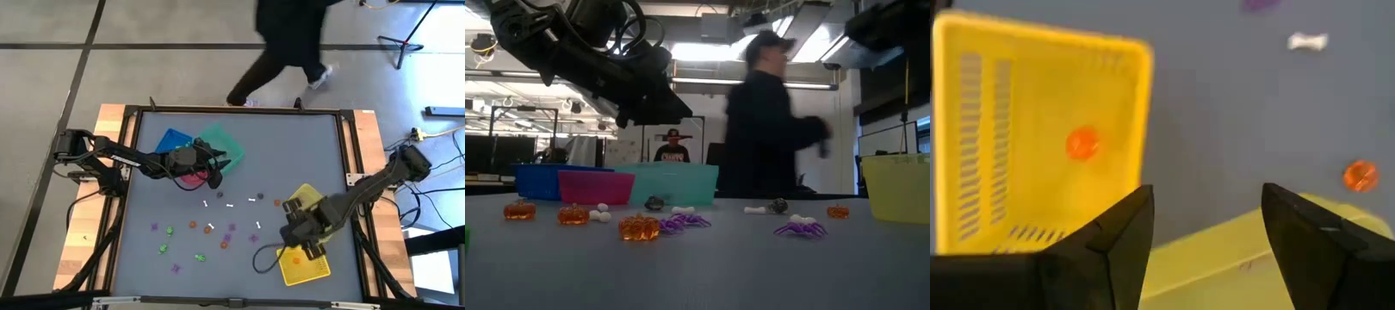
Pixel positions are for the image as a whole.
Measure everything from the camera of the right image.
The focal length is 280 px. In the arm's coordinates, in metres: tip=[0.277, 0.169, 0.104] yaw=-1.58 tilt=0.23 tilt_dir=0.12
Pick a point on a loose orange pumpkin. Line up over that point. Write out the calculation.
Loose orange pumpkin: at (1361, 176)
Going straight down, the gripper lands at: (1199, 161)
Offset right in the image ≈ 0.124 m
Offset up in the image ≈ -0.011 m
Image right, in the arm's axes = (cos(yaw), sin(yaw)) = (cos(-1.58), sin(-1.58)) = (-0.009, -1.000)
Image up, in the arm's axes = (-sin(yaw), cos(yaw)) = (1.000, -0.009)
Move = offset right * image right + offset up * image up = 0.124 * (-0.009, -1.000) + (-0.011) * (1.000, -0.009) = (-0.012, -0.124) m
Goal = tip + move = (0.277, 0.169) + (-0.012, -0.124) = (0.265, 0.045) m
Length of the move = sqrt((-0.012)^2 + (-0.124)^2) = 0.125 m
Lined up before the move (within 0.02 m)? 0.125 >= 0.02, so no
